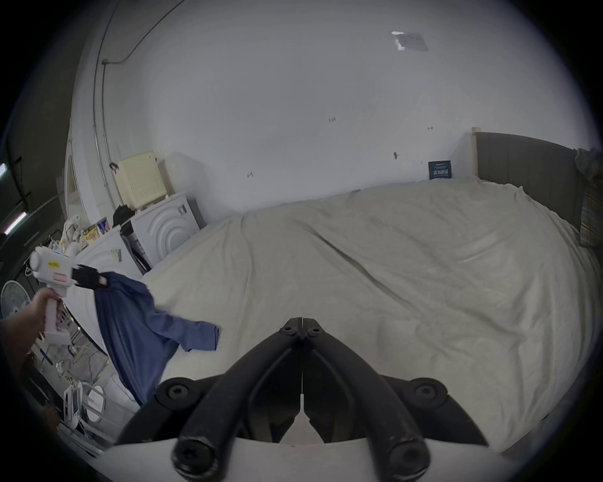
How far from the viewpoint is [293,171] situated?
1121 mm

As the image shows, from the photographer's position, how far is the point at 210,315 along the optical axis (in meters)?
0.392

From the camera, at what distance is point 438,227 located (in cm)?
44.1

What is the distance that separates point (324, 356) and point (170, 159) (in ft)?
6.194

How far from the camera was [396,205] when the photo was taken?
0.654 m

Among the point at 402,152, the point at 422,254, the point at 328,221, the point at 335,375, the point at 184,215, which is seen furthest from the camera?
the point at 184,215

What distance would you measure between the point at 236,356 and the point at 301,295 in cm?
19.0

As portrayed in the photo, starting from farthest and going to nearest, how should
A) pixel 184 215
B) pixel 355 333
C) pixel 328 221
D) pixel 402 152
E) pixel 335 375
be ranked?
pixel 184 215 > pixel 402 152 > pixel 328 221 > pixel 355 333 > pixel 335 375

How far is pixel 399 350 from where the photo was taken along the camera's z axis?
218mm

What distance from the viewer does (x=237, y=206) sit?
4.425ft

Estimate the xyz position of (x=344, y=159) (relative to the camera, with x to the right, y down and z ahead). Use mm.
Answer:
(268, -504, 1011)

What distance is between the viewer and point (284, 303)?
374 millimetres

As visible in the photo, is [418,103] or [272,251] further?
[418,103]

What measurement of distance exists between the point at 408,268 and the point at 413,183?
0.788 metres

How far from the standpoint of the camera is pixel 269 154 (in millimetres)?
1093

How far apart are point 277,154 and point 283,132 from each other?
0.152 metres

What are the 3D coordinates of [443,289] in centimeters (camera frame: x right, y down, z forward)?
(27.9, 9.4, 26.9)

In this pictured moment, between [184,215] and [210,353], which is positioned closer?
[210,353]

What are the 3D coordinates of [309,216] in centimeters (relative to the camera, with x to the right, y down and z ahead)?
(3.8, -11.2, 78.4)

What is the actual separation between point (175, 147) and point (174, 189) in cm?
41.7

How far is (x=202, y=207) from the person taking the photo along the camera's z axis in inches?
56.61

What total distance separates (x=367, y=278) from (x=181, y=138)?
1.698m
